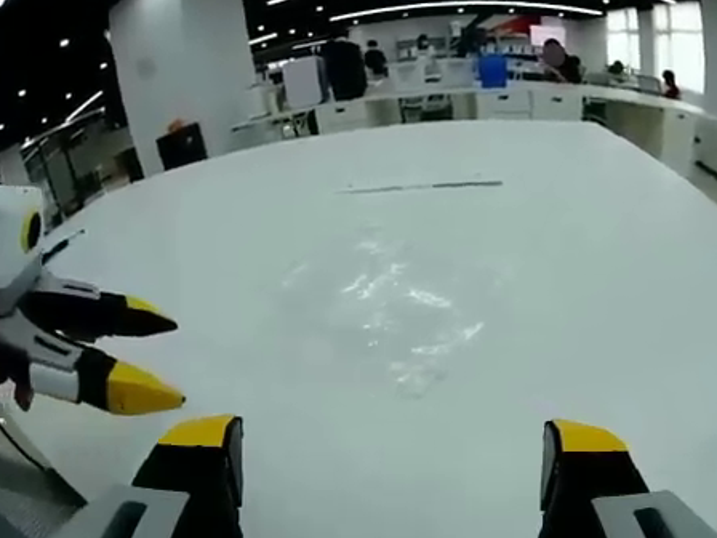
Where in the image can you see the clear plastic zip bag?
(392,306)

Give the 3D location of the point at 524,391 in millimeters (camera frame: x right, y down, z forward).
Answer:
(114, 88, 205)

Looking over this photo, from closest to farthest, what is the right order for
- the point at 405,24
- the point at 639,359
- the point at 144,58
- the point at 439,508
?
the point at 439,508
the point at 639,359
the point at 144,58
the point at 405,24

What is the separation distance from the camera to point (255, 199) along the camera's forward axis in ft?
2.187

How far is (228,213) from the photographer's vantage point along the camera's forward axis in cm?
62.8

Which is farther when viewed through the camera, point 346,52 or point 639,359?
point 346,52

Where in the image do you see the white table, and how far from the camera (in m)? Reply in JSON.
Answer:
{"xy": [629, 330], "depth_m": 0.214}

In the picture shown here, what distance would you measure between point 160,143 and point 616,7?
6.580 metres

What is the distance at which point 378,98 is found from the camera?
212.2cm

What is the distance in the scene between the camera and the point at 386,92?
2.149 meters

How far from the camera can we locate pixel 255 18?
389.7cm

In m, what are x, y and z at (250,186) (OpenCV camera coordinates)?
(-0.261, -0.193, 0.759)

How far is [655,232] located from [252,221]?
0.625m

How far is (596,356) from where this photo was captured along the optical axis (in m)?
0.207

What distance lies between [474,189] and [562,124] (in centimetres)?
66.3

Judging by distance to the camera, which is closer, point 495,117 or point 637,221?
point 637,221

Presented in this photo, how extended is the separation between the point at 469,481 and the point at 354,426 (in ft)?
0.283

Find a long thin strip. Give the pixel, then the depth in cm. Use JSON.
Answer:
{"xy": [421, 186], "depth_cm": 55.6}

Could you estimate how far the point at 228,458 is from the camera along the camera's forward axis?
7.9 centimetres

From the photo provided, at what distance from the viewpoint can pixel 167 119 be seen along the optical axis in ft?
7.174
